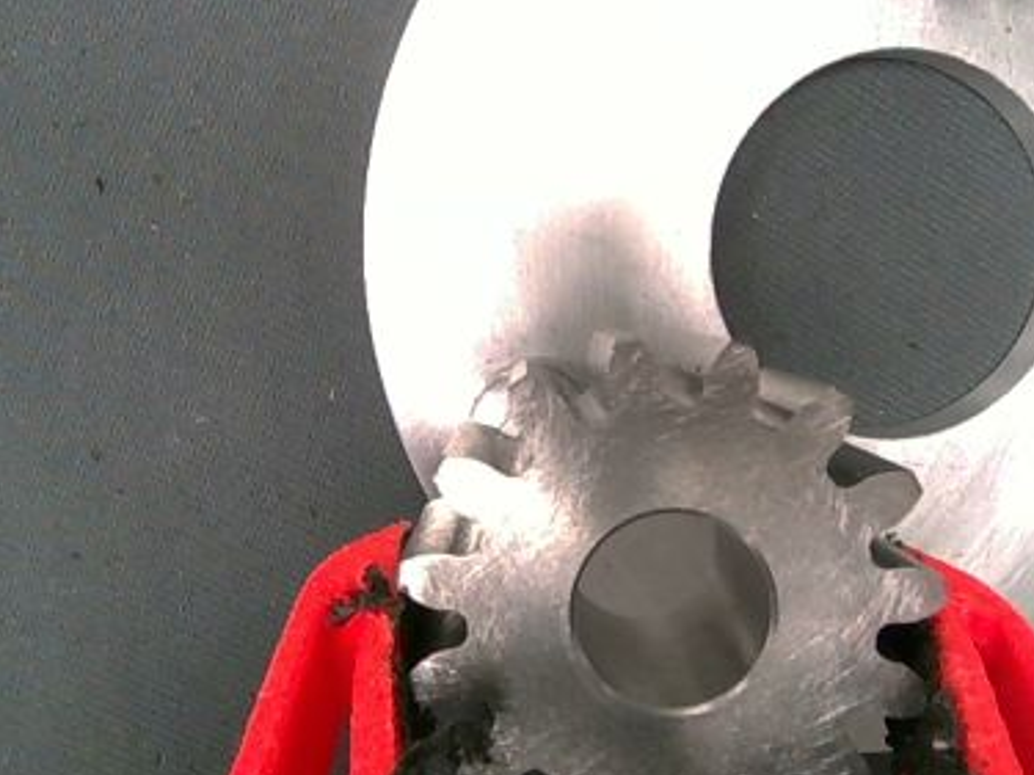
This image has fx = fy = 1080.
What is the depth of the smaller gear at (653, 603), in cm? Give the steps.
Physical size ≈ 3.7 cm
Opposite edges: (439, 500), (885, 716)
Apparent size = sqrt((885 - 439)^2 + (716 - 500)^2) = 496 px
Distance = focal length * physical size / apparent size = 1080 * 3.7 / 496 = 8.1 cm
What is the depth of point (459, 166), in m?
0.14
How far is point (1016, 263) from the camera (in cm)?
15.2
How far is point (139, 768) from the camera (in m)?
0.14
